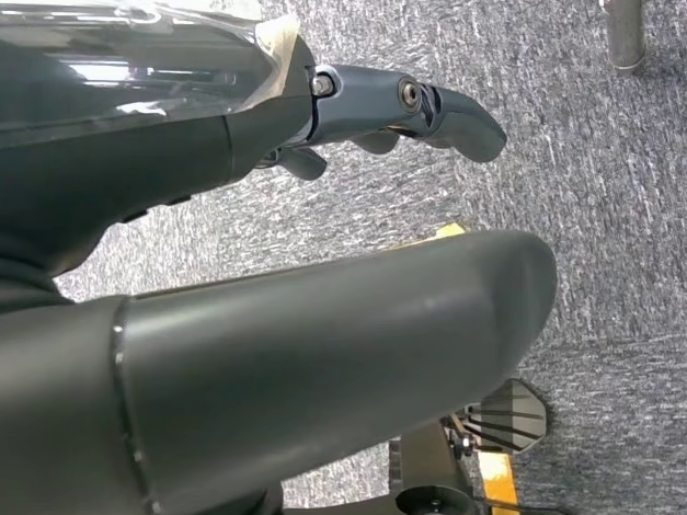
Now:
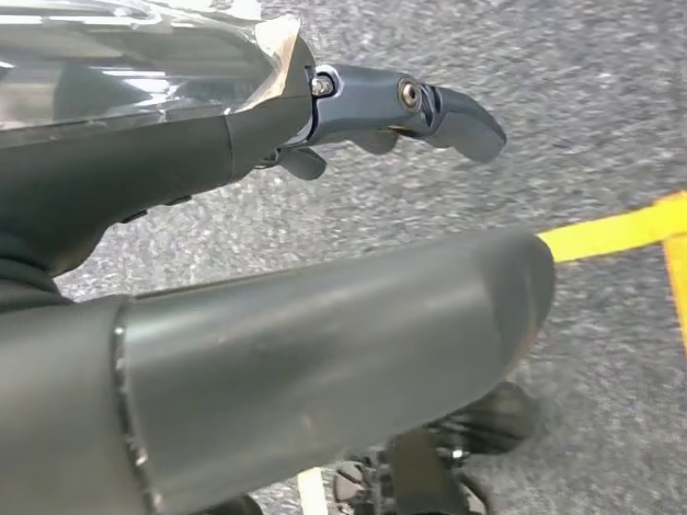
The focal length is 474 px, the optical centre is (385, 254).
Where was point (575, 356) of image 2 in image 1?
[630, 356]
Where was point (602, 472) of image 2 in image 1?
[666, 483]
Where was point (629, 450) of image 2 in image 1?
out of view
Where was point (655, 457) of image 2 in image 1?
out of view
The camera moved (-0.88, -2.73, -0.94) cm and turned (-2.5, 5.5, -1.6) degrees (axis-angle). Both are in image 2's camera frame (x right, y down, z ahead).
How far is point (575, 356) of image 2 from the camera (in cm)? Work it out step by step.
Same point in image 1: (630, 356)
Lens distortion: small
With the camera's turn undone = (630, 356) rotated by (2.5, -5.5, 1.6) degrees = (571, 337)
Parallax in y = 337 - 356 = -19 px
Pixels from centre = 337 - 254 = 83 px
Depth = (focal length · move down - pixels from centre · move ahead) / parallax = (474 · (-2.73) - 83 · (-0.94)) / (-19) = (-1294.02 - (-78.02)) / (-19) = -1216 / (-19) = 64.0 cm
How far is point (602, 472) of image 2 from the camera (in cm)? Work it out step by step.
Same point in image 1: (666, 483)
Lens distortion: small
With the camera's turn undone = (666, 483) rotated by (2.5, -5.5, 1.6) degrees = (597, 454)
Parallax in y = 454 - 472 = -18 px
Pixels from centre = 454 - 254 = 200 px
Depth = (focal length · move down - pixels from centre · move ahead) / parallax = (474 · (-2.73) - 200 · (-0.94)) / (-18) = (-1294.02 - (-188)) / (-18) = -1106.02 / (-18) = 61.4 cm
